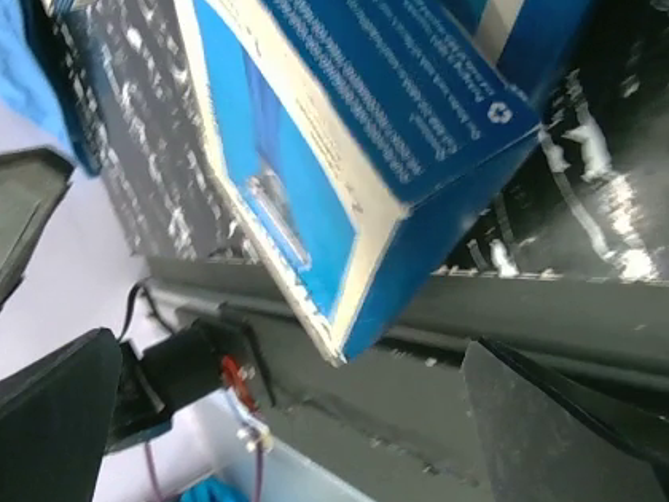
extra depth of point (217, 439) over point (413, 424) (meters):
0.43
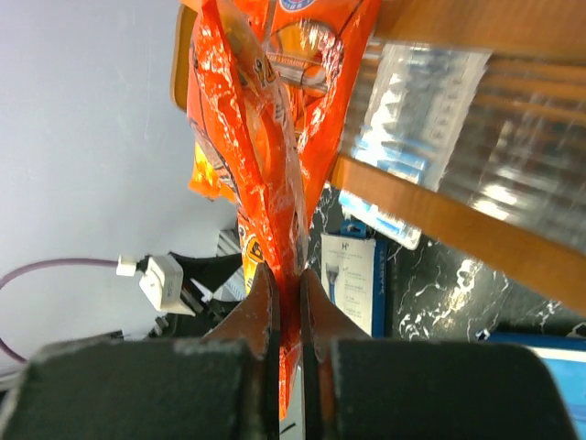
extra depth of point (5, 324) over point (104, 374) (meters):
0.69
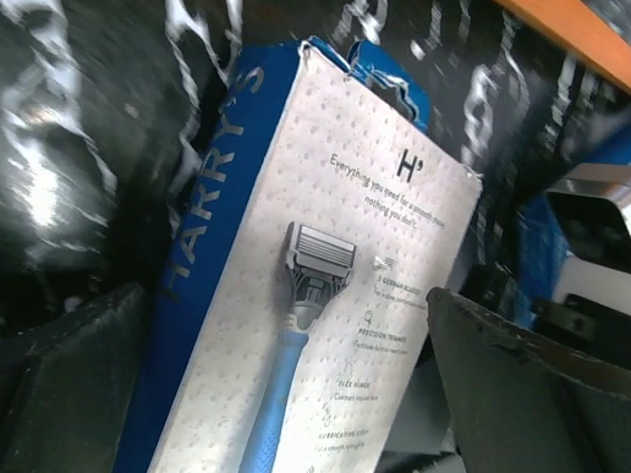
extra depth of point (437, 169) over point (273, 297) (meters):
0.03
